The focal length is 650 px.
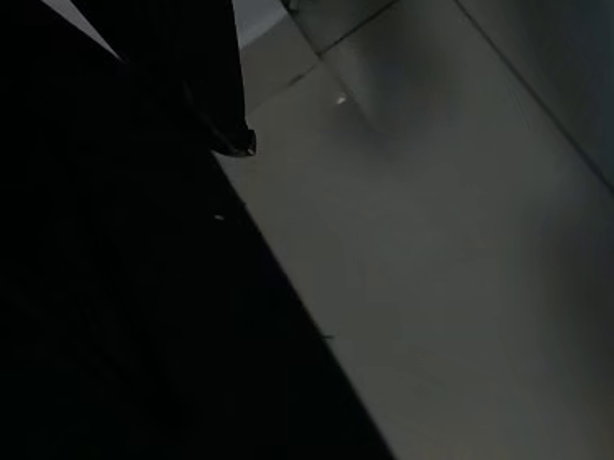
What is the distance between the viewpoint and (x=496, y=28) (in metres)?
0.63

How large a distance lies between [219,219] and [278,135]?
4.13 inches

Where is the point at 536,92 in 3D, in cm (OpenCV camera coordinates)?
(22.0, -13.2, 60.5)

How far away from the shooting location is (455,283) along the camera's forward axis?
59.9 cm

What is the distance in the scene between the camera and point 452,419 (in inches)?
22.70

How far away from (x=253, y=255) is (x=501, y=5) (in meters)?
0.35

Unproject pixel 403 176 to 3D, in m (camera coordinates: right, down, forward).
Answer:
(0.094, -0.052, 0.631)

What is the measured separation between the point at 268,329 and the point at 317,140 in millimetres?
194

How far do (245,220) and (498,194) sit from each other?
25.1 centimetres

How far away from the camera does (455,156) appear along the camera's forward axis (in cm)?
61.8

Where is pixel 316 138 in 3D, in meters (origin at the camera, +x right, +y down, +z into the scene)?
(0.010, -0.093, 0.668)

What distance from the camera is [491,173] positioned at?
60.5 centimetres

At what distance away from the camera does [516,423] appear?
1.846 feet

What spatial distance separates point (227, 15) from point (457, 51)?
579 mm

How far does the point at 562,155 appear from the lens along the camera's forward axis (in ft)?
1.93

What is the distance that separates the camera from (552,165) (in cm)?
58.9

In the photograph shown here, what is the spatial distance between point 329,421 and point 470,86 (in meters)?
0.35

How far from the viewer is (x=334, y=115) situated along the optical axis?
666 mm
